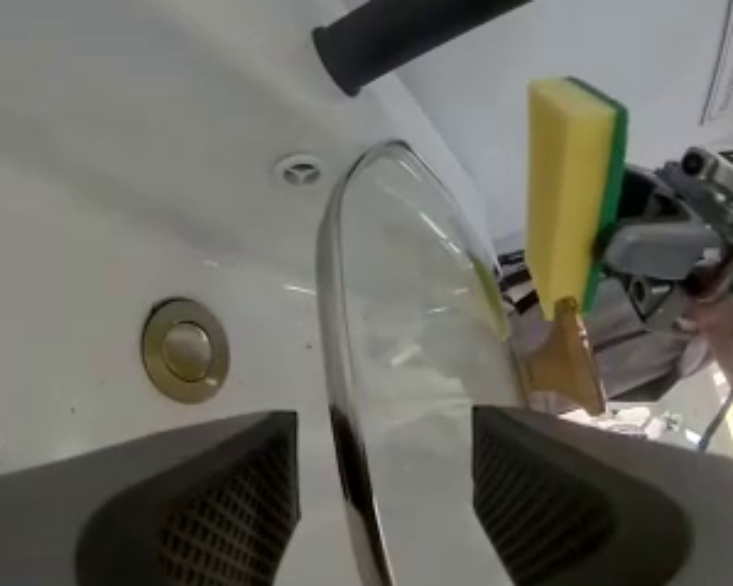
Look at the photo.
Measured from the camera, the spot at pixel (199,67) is 11.7 centimeters away.
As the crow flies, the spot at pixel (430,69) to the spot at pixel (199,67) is 23.2 centimeters.
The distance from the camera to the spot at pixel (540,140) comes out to 17.7 centimeters.
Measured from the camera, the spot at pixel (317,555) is 23.4 centimeters away.
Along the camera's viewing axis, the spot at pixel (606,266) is 19.6 centimeters out.
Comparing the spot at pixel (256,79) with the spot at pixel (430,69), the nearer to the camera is the spot at pixel (256,79).
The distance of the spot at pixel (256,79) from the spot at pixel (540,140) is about 14.9 centimeters.
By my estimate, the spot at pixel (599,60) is 28.6 centimeters from the camera.
